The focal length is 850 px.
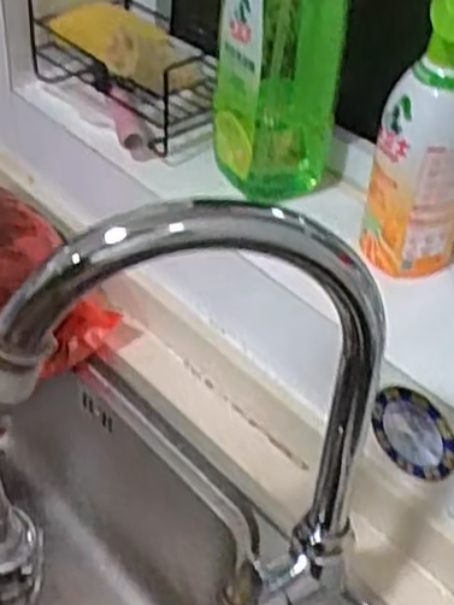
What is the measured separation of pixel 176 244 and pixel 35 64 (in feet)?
1.800

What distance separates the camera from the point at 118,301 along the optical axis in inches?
30.80

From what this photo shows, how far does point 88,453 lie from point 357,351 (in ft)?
1.815

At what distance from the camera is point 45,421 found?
925 millimetres

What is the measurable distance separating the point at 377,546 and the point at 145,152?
393 mm

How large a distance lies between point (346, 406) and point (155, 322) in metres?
0.353

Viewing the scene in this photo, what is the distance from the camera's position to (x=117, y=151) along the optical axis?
30.54 inches

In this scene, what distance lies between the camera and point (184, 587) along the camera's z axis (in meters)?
0.780

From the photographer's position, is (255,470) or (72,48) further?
(72,48)

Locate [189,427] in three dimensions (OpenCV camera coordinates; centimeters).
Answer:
(-3.2, 10.6, 72.4)

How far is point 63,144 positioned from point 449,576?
0.534 m

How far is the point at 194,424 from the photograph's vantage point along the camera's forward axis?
0.725m

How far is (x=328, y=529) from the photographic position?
523 mm

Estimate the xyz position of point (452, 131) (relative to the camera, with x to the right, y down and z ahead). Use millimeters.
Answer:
(158, -119, 592)

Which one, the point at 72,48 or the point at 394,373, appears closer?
the point at 394,373

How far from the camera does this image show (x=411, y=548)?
61.9cm

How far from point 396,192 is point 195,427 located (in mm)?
262

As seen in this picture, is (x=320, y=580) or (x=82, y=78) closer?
(x=320, y=580)

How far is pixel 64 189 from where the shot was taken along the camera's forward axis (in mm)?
899

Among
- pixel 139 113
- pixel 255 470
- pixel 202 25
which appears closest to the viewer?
pixel 255 470

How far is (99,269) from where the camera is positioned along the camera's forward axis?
1.239ft

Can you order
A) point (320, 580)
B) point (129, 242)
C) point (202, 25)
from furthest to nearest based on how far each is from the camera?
point (202, 25), point (320, 580), point (129, 242)

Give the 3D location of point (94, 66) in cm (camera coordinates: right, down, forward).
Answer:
(-12.4, -22.1, 80.8)
